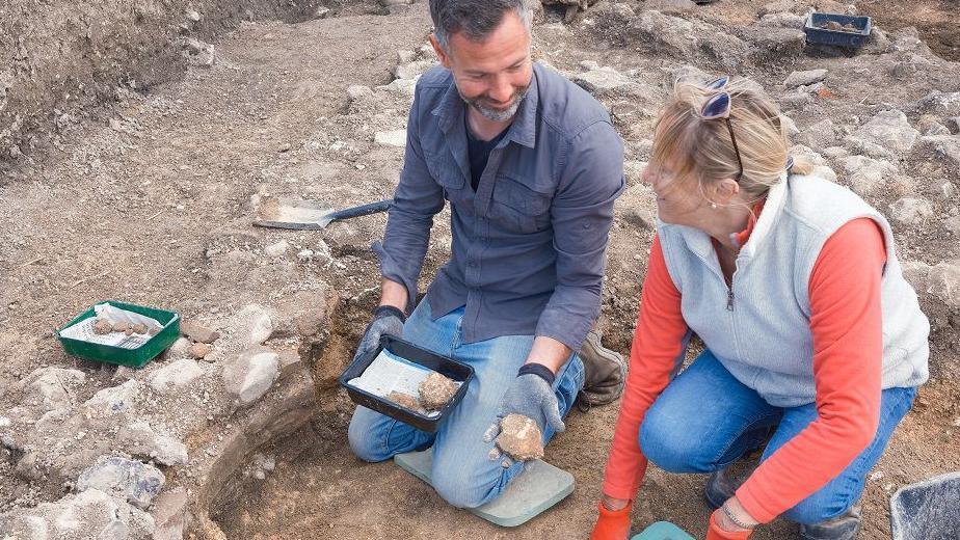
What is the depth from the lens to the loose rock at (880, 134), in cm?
431.2
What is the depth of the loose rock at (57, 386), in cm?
280.7
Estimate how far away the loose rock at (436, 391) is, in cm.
276.8
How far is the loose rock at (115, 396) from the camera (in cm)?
271.5
